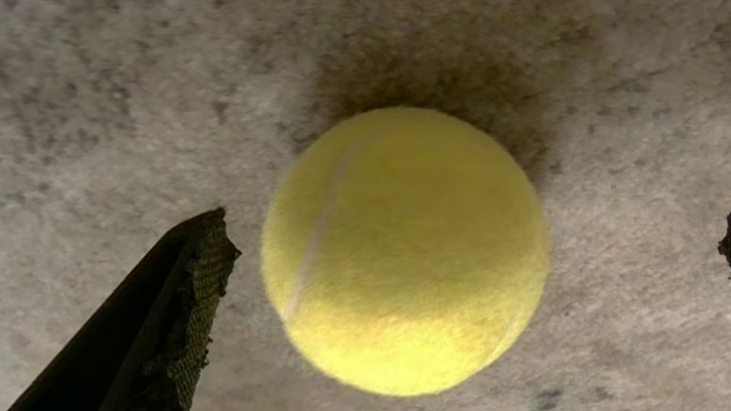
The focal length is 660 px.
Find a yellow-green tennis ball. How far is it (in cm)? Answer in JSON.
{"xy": [405, 227], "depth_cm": 12.8}
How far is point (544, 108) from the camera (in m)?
0.16
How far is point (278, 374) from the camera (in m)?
0.28
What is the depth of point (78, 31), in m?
0.14
